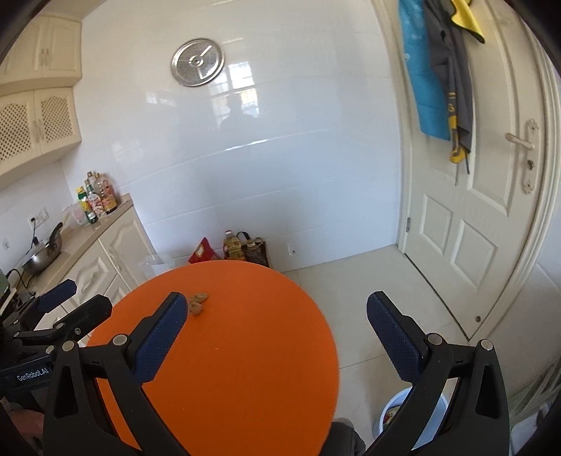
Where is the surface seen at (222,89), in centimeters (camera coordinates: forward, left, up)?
(94.3, 27.6, 74.5)

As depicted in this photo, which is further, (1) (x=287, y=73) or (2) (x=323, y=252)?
(2) (x=323, y=252)

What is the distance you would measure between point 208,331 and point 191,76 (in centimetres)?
117.2

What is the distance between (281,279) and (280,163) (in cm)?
86.1

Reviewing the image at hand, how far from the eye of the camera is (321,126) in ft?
3.553

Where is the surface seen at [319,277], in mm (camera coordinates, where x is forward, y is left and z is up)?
(1428, -303, -314)

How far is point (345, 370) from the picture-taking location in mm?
838

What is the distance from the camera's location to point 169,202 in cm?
121.9

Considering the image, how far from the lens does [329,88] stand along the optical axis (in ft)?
3.202

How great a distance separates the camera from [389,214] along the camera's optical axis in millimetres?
1388

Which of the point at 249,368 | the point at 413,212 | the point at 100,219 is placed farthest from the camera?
the point at 413,212

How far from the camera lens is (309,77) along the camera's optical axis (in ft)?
3.088

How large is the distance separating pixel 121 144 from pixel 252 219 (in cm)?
97.8

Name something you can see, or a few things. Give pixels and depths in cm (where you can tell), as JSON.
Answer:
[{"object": "shells", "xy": [197, 302], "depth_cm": 42.3}, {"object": "pale blue bin", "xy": [432, 426]}, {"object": "pan", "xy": [42, 256]}]

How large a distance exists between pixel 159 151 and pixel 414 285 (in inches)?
69.45

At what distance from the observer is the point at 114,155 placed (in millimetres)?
1024

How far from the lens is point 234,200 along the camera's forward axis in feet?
4.119

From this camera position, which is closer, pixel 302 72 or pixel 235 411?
pixel 235 411
